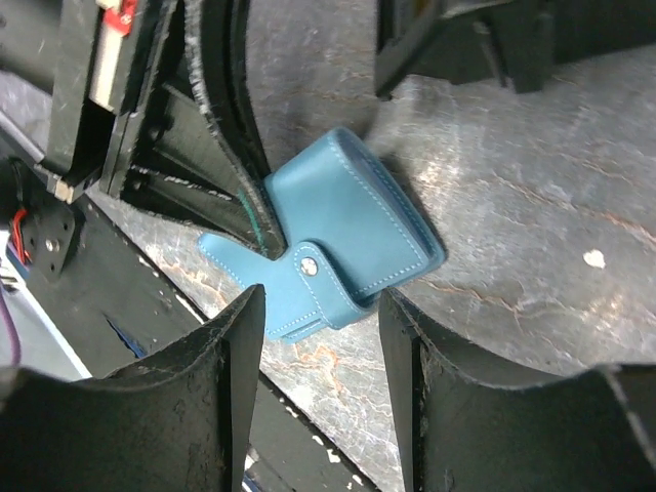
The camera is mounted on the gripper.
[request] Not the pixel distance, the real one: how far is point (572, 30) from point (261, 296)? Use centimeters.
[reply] 15.3 centimeters.
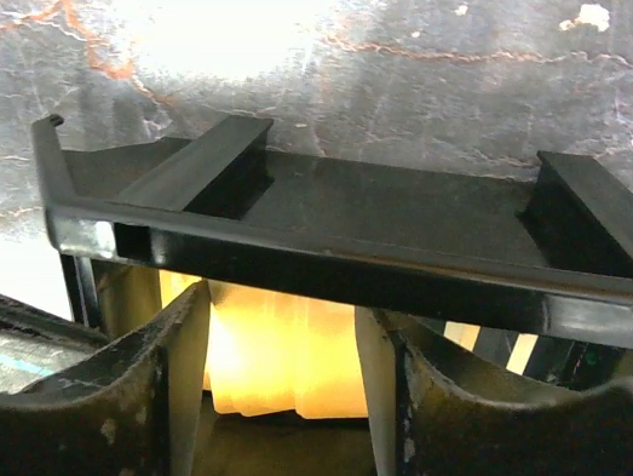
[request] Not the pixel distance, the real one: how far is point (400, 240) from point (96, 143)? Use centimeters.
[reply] 11.6 centimeters.
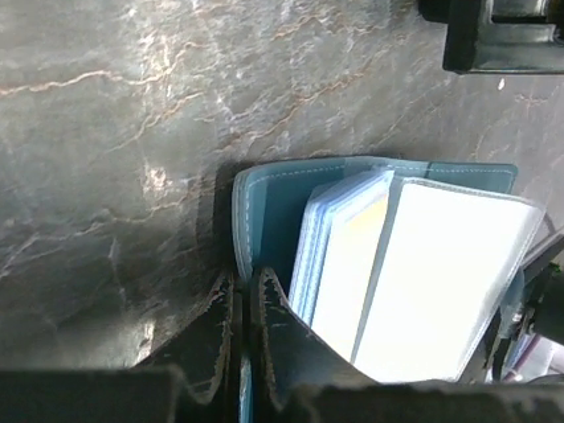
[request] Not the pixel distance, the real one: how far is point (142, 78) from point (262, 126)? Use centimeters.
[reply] 4.2 centimeters.
